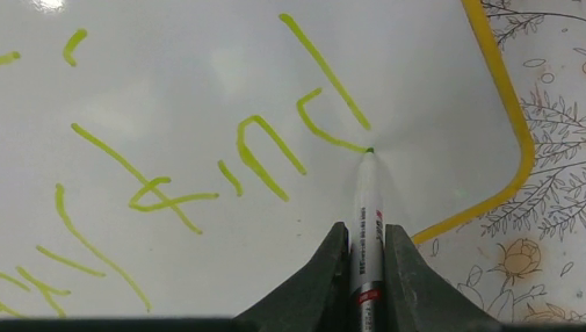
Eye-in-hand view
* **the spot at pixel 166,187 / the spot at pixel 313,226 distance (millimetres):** 63
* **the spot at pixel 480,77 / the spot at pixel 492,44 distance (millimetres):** 14
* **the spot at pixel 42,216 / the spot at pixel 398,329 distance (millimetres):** 178
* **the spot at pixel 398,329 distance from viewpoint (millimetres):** 78
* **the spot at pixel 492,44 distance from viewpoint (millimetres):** 174
